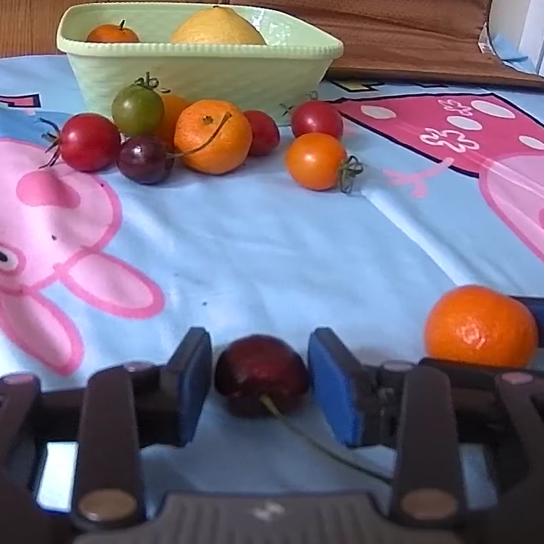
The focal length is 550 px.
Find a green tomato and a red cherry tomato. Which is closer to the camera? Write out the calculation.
Green tomato: at (138, 110), depth: about 24.8 cm
Red cherry tomato: at (313, 116), depth: about 29.6 cm
Compare the depths: 24.8 < 29.6
Answer: green tomato
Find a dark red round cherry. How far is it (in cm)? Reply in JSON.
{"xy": [256, 368], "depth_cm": 14.2}
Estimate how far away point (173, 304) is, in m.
0.182
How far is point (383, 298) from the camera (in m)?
0.200
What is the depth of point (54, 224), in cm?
20.8
